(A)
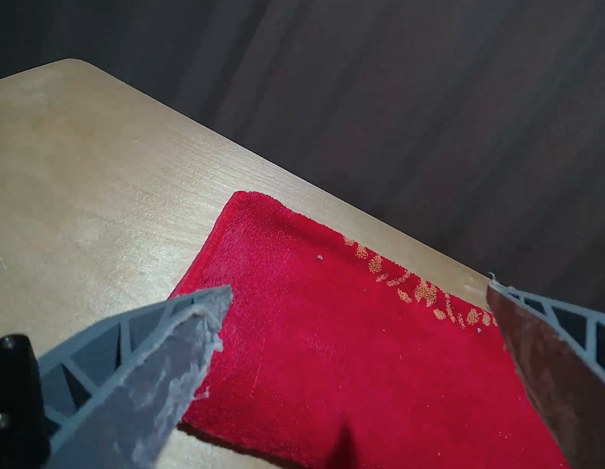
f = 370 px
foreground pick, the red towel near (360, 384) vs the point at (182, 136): the red towel near (360, 384)
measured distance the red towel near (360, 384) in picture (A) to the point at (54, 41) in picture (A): 112.0 cm
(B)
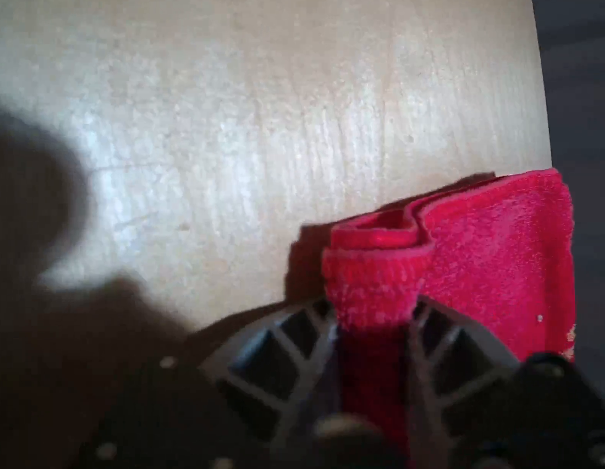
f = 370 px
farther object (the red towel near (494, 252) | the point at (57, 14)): the red towel near (494, 252)
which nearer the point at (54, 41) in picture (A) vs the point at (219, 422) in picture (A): the point at (219, 422) in picture (A)
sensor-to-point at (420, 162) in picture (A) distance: 92.0 cm
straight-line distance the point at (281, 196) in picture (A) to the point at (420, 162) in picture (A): 65.8 cm
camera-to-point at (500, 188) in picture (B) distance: 15.0 cm
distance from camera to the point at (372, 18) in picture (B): 12.0 cm
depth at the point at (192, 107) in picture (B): 8.4 cm
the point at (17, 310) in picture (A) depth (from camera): 17.7 cm
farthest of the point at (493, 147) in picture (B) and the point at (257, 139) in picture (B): the point at (493, 147) in picture (B)
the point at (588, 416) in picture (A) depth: 6.2 cm
